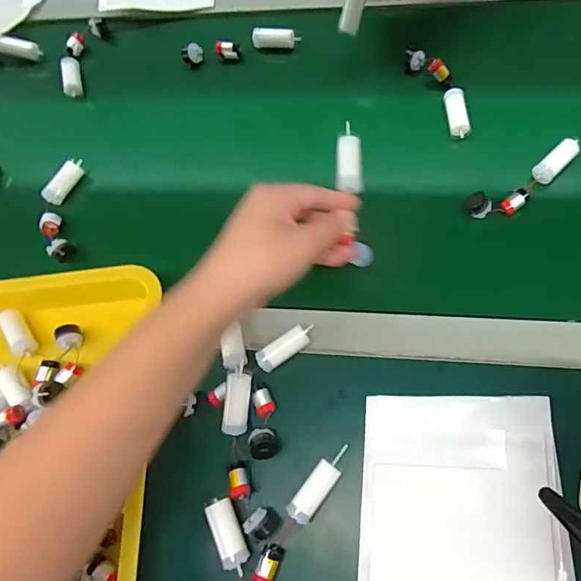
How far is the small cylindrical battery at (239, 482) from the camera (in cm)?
37.8
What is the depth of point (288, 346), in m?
0.409
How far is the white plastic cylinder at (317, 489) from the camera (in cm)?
36.8
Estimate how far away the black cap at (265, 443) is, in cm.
38.6
